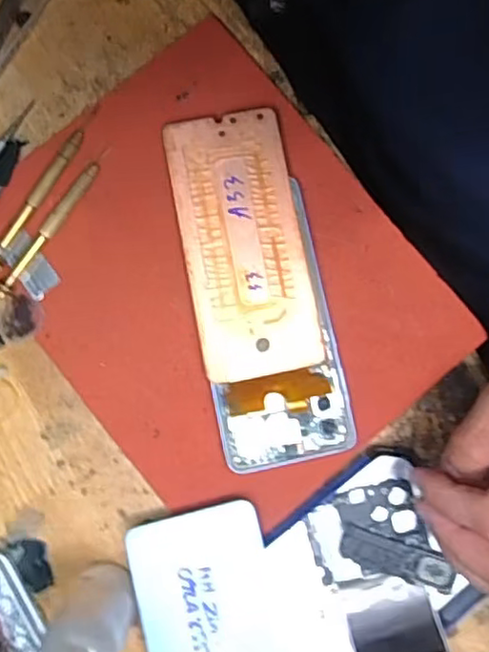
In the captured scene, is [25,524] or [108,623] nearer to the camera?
[108,623]

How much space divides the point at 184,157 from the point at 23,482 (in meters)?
0.206

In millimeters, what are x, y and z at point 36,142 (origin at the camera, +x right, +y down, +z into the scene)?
(-126, -111, 367)

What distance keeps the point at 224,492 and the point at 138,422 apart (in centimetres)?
6.2

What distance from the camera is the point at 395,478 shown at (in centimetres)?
36.9

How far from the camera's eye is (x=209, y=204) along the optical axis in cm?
35.6

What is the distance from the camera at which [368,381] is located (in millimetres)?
364

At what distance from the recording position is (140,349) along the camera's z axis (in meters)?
0.364

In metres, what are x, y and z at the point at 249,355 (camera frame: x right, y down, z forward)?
(0.002, 0.015, 0.355)

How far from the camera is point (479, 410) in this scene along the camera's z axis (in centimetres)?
32.5

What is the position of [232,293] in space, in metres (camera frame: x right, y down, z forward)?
(-0.007, -0.019, 0.356)

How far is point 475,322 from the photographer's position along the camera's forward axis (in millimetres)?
368

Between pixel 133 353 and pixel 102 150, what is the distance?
0.121 meters

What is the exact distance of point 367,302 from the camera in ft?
1.208

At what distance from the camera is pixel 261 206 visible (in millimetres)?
357

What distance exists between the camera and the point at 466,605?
1.202 feet

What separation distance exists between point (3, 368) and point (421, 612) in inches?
10.56

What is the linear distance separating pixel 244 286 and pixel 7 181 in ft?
0.507

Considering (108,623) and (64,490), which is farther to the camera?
(64,490)

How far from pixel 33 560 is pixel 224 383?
0.144 metres
